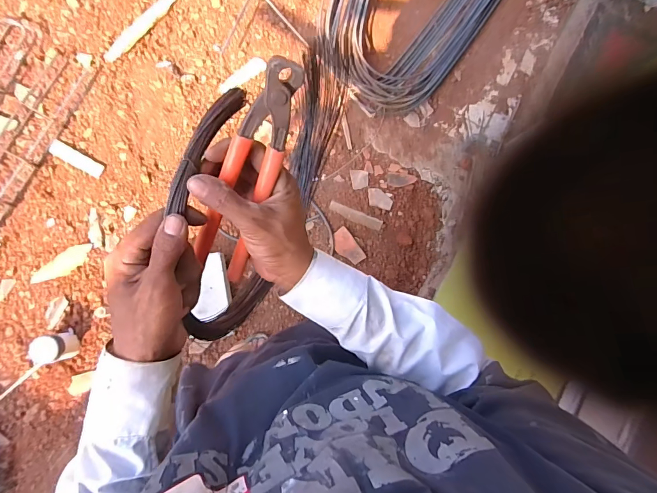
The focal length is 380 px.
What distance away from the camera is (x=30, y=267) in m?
1.489

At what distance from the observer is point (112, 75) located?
1.559 meters

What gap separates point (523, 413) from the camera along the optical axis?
1.053ft

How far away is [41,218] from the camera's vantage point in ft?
4.962

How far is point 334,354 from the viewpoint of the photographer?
1.400 feet

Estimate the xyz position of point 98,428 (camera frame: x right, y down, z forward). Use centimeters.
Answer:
(-18.4, 14.7, 31.8)

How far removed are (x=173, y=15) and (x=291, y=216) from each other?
1.658 meters

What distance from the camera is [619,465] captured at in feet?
0.800

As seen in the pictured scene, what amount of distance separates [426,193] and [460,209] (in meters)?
0.156

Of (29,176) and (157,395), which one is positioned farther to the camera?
(29,176)

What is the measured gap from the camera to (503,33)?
1.581m

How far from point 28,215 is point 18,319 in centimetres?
38.9

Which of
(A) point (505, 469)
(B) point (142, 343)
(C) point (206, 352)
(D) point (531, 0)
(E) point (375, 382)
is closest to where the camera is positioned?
(A) point (505, 469)

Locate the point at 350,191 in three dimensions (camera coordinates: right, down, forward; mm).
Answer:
(94, -226, 1551)

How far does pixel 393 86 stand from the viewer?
4.917ft

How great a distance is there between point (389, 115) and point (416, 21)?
44.4cm

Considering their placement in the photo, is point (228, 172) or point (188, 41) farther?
point (188, 41)

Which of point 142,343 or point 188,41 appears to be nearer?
point 142,343

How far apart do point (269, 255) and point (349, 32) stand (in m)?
1.343

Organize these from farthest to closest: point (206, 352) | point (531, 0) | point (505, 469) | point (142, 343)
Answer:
point (531, 0) > point (206, 352) > point (142, 343) > point (505, 469)

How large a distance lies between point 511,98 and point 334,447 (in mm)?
1693

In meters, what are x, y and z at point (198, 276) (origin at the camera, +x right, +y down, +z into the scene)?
(-0.119, 0.028, 0.358)

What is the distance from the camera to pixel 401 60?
1.548m
